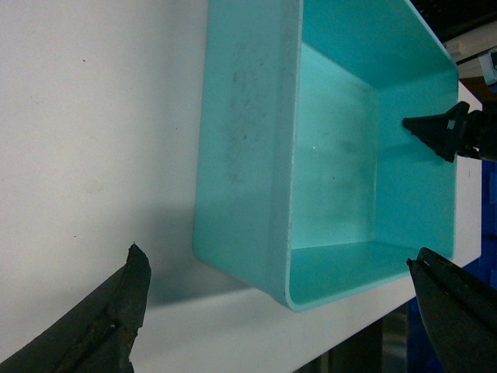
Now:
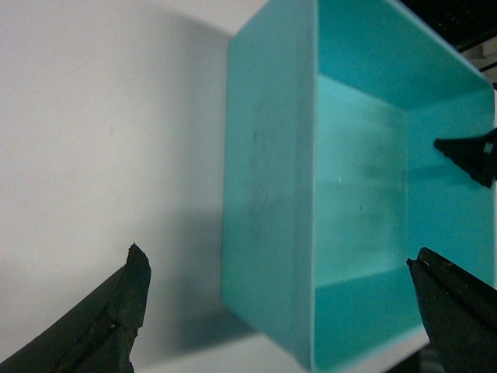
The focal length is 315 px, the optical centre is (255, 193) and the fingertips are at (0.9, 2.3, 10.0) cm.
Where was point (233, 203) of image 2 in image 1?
[209, 149]
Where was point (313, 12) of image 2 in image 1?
out of view
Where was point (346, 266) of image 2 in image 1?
[319, 232]
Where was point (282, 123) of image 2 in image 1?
[263, 62]
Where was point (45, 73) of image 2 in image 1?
out of view
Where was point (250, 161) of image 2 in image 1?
[229, 100]
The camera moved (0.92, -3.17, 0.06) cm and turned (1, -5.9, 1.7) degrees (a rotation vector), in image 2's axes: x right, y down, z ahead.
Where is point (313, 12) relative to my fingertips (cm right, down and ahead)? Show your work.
Same point in image 1: out of view, so can't triangulate
Depth by eye: about 16.1 cm
Right of the camera: about 3.0 cm
Down from the camera: about -9.4 cm
Offset = (right, down, depth) - fingertips = (3.0, -9.4, 16.1) - (0.9, 2.3, 10.0) = (2.1, -11.7, 6.1) cm
Between the fingers? no
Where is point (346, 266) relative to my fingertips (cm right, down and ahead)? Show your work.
Same point in image 1: (319, 232)
Lens distortion: small
Without the rotation = (319, 232) rotated by (-1, 5.9, -1.7) degrees = (355, 236)
Parallax in y = 236 - 266 = -30 px
Pixels from centre = 236 - 193 = 43 px
Depth = (focal length * move down - pixels from centre * move ahead) / parallax = (315 * (-3.17) - 43 * 0.06) / (-30) = (-998.55 - 2.58) / (-30) = -1001.13 / (-30) = 33.4 cm
Right of the camera = (x - centre x) * depth / focal length = (346 - 255) * 33.4 / 315 = 9.6 cm
Down from the camera = (y - centre y) * depth / focal length = (266 - 193) * 33.4 / 315 = 7.7 cm
Offset = (right, down, depth) - fingertips = (9.6, 7.7, 33.4) - (0.9, 2.3, 10.0) = (8.7, 5.4, 23.4) cm
Between the fingers? no
